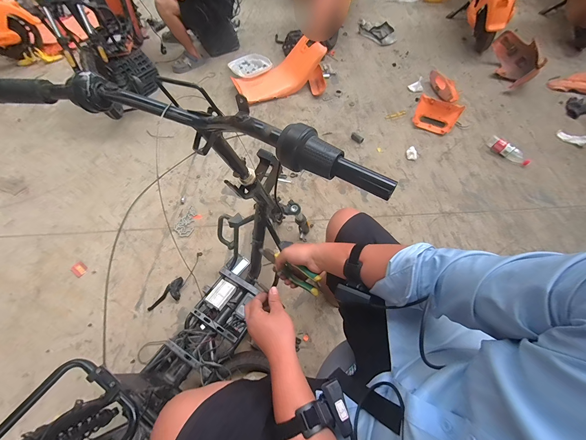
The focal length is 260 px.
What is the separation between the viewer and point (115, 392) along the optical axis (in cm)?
49.7

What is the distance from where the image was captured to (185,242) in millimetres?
1188

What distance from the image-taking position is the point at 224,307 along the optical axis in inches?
37.03

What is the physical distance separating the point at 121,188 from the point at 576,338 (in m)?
1.660

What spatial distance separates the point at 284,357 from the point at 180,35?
7.159 ft

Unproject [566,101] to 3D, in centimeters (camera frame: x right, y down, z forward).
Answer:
(174.0, -75.4, 162.7)

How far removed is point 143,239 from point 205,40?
63.93 inches

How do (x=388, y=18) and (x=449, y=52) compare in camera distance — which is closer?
(x=449, y=52)

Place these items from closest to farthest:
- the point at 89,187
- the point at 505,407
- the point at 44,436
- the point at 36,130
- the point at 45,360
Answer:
the point at 505,407 < the point at 44,436 < the point at 45,360 < the point at 89,187 < the point at 36,130

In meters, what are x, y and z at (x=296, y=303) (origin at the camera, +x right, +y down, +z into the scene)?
(0.014, 0.336, 1.026)

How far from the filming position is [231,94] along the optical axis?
69.32 inches

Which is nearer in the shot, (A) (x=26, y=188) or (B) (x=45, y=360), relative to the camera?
(B) (x=45, y=360)

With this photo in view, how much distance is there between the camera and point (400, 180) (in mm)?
1342

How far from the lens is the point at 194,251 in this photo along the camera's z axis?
3.821 ft

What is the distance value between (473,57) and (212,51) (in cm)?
199.7

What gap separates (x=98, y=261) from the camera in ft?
3.769

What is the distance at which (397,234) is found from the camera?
1188mm

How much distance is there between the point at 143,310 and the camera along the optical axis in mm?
1034

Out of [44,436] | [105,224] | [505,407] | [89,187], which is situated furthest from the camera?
[89,187]

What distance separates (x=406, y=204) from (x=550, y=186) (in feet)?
2.451

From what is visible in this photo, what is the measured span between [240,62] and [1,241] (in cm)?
174.8

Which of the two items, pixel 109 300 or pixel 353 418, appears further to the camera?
pixel 109 300

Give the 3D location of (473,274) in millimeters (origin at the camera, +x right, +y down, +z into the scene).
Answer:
(230, 69, 326)
